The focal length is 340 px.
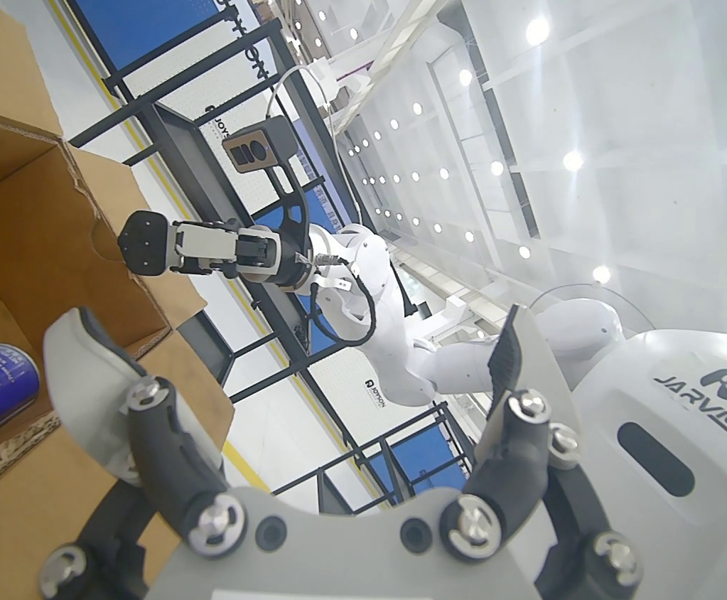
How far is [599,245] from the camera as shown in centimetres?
463.5

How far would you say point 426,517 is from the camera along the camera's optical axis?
0.199 ft

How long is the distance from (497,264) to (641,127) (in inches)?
107.30

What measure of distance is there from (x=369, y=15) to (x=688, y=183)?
4593 mm

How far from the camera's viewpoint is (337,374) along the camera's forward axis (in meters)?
3.54

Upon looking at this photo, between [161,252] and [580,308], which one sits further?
[580,308]

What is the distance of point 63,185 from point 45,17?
2946 millimetres

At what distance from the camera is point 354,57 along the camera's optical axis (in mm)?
4910

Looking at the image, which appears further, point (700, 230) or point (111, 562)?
point (700, 230)

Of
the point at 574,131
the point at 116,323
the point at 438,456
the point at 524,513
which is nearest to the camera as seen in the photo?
the point at 524,513

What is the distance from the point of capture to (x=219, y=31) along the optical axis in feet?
7.83

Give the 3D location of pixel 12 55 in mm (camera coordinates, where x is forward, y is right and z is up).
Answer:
(268, -329, 230)

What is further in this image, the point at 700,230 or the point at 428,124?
the point at 428,124

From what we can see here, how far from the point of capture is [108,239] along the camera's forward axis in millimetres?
347

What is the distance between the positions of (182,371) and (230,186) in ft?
3.10

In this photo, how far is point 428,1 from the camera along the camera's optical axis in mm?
4058

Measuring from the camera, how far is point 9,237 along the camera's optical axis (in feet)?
1.07

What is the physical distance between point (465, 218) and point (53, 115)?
6291 mm

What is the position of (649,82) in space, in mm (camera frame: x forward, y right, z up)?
(3321, 2917, 2208)

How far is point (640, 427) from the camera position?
0.910ft

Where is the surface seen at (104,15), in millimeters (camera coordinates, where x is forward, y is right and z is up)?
(2209, -1911, 2107)

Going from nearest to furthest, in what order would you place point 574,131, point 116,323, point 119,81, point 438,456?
point 116,323 < point 119,81 < point 438,456 < point 574,131

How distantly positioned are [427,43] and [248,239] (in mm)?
5897
